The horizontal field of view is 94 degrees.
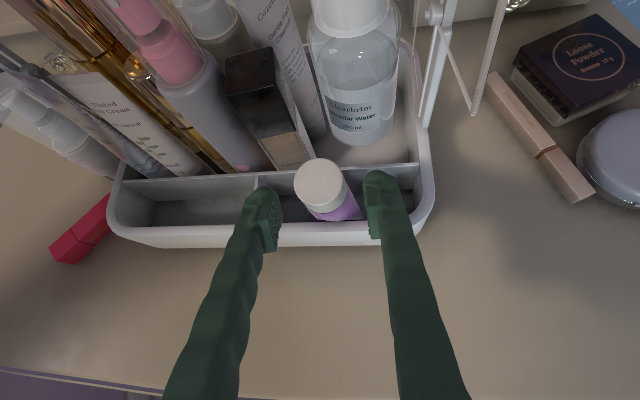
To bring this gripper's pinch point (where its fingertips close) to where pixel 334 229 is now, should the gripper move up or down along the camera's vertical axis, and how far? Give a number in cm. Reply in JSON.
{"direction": "down", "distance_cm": 2.0}

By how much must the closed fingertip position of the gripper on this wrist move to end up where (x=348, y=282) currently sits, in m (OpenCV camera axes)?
(0.022, 0.066, 0.068)

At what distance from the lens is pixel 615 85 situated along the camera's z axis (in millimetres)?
222

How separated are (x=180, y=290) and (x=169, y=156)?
0.390 feet

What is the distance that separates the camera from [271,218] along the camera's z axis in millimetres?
148

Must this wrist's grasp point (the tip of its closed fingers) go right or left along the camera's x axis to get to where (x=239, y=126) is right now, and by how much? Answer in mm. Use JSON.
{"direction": "left", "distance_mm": 55}

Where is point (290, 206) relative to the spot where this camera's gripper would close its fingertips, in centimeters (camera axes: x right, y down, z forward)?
(-2.7, 0.6, 9.7)

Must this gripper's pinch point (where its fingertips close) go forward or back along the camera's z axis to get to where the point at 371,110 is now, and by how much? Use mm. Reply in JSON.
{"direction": "forward", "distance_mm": 56}

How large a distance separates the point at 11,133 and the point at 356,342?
48.7 centimetres

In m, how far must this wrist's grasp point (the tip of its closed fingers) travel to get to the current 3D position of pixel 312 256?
0.094

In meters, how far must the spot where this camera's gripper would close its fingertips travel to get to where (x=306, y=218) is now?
0.093

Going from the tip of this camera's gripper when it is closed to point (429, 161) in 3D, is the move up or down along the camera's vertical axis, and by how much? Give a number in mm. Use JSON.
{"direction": "up", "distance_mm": 27}

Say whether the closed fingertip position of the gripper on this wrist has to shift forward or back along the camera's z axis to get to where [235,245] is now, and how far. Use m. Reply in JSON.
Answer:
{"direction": "back", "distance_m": 0.051}

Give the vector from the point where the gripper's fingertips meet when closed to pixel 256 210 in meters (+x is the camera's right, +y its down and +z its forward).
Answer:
(-0.033, 0.005, -0.022)

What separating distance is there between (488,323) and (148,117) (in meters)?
0.271

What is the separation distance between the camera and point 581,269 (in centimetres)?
21.6

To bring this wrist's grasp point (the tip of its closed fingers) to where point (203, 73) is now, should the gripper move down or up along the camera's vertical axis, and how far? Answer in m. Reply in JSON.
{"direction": "up", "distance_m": 0.068}

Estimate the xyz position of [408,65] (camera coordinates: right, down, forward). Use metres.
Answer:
(0.074, -0.112, 0.252)

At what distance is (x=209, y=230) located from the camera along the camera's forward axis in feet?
0.742

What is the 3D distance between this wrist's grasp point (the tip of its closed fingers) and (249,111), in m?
0.066
